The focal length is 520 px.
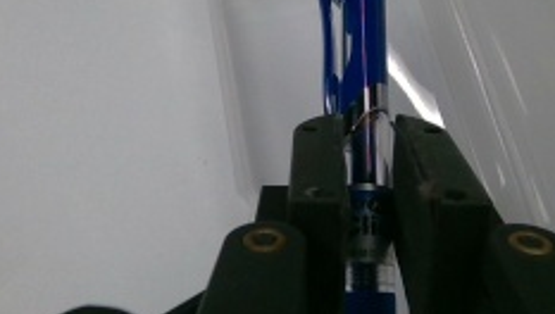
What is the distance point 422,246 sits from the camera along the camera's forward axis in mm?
74

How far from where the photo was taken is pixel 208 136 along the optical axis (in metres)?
0.161

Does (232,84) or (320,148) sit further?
(232,84)

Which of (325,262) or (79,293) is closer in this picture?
(325,262)

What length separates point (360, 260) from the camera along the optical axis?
8.7cm

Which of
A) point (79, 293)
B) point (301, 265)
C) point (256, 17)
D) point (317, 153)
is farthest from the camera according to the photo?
point (256, 17)

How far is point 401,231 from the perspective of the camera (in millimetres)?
85

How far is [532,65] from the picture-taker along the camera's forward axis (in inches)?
6.32

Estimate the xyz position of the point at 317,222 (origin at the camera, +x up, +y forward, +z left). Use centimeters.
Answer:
(-0.9, 7.3, -0.6)

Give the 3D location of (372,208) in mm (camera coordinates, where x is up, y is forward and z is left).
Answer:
(-9, 90, -17)

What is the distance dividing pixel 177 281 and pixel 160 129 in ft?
0.151

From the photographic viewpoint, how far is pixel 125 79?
168mm

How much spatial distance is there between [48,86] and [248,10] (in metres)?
0.069

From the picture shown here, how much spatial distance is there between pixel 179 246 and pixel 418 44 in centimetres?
9.7

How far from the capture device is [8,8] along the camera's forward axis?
179mm

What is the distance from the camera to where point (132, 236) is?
154 mm

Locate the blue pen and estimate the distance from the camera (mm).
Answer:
(353,1), 104 mm

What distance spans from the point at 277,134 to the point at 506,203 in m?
0.071
